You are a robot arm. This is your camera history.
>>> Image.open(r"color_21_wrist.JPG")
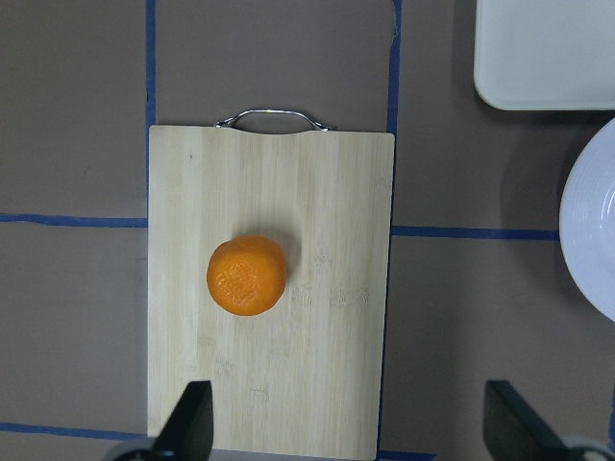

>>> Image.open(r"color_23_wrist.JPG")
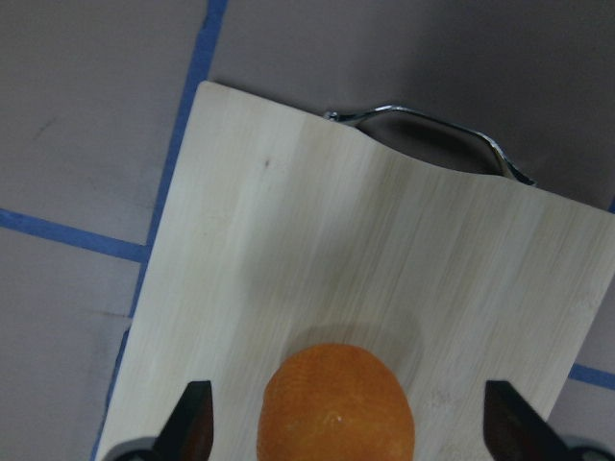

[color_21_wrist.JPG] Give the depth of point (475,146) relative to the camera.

Around 43.1 centimetres

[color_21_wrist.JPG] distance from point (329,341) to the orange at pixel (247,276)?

Around 12.4 centimetres

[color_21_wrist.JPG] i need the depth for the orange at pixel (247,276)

Around 38.0 centimetres

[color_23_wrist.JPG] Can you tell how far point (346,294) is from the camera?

Around 23.8 centimetres

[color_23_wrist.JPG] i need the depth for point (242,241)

Around 23.1 centimetres

